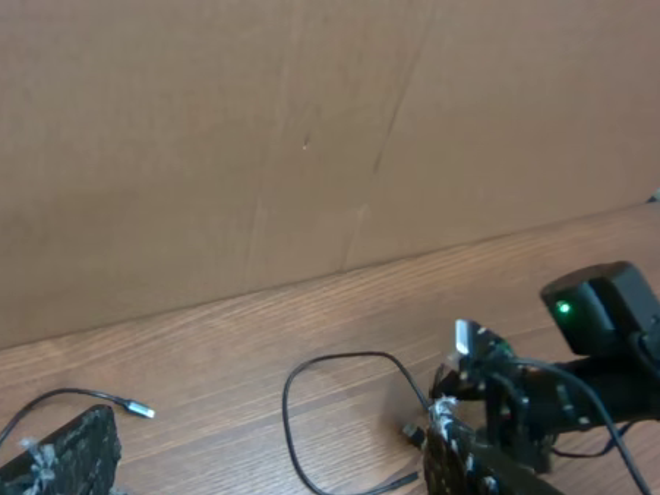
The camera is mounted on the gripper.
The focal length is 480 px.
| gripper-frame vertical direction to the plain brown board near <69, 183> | Down. |
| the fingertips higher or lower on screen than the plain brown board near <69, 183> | Lower. |
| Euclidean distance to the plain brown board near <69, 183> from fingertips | 375mm. |
